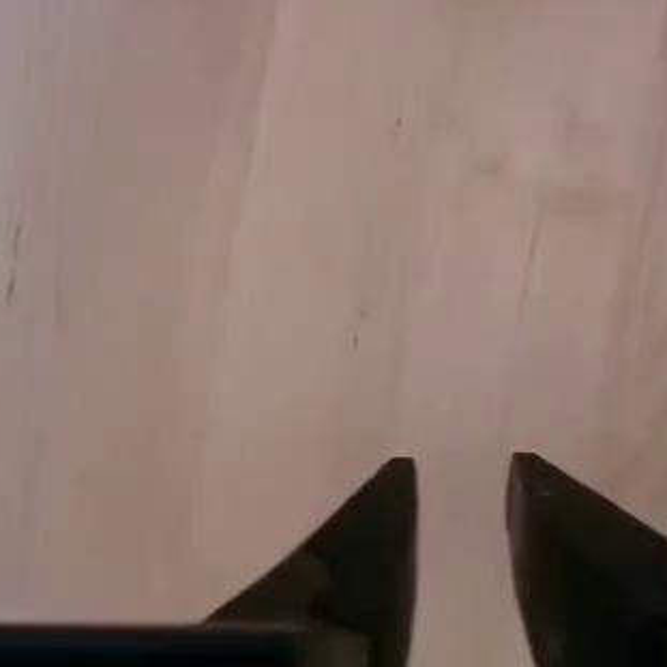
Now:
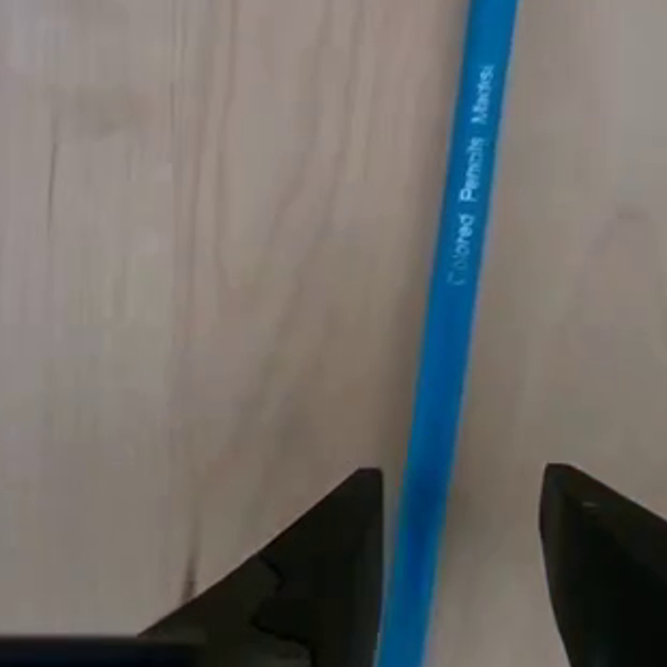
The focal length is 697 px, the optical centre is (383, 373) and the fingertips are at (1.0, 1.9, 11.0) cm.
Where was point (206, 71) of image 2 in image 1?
[655, 180]
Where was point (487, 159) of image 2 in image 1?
out of view
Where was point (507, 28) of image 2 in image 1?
out of view
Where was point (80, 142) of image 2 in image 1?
[556, 225]
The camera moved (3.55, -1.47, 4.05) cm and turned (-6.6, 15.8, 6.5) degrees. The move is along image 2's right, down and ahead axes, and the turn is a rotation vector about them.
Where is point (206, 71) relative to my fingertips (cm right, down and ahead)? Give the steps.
In image 1: (655, 180)
Lens distortion: small
Without the rotation = (655, 180) rotated by (6.6, -15.8, -6.5) degrees = (430, 86)
Disparity in x = 430 − 206 = 224 px
Pixels from centre = 430 − 383 = 47 px
Depth = (focal length × move right − pixels from centre × move ahead) ÷ disparity = (697 × 3.55 − 47 × 4.05) ÷ 224 = (2474.35 − 190.35) ÷ 224 = 2284 ÷ 224 = 10.2 cm
Right of the camera = (x − centre x) × depth ÷ focal length = (206 − 383) × 10.2 ÷ 697 = -2.6 cm
Down from the camera = (y − centre y) × depth ÷ focal length = (71 − 373) × 10.2 ÷ 697 = -4.4 cm
From the fingertips = (right, down, depth) − fingertips = (-2.6, -4.4, 10.2) − (1.0, 1.9, 11.0) = (-3.6, -6.3, -0.8) cm
Between the fingers? no
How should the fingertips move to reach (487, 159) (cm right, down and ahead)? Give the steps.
In image 1: out of view, so can't triangulate
Estimated depth ≈ 10.2 cm
Right of the camera = (x − centre x) × depth ÷ focal length = (487 − 383) × 10.2 ÷ 697 = 1.5 cm
Down from the camera = (y − centre y) × depth ÷ focal length = (159 − 373) × 10.2 ÷ 697 = -3.1 cm
From the fingertips = (right, down, depth) − fingertips = (1.5, -3.1, 10.2) − (1.0, 1.9, 11.0) = (0.5, -5.0, -0.8) cm
Between the fingers? no
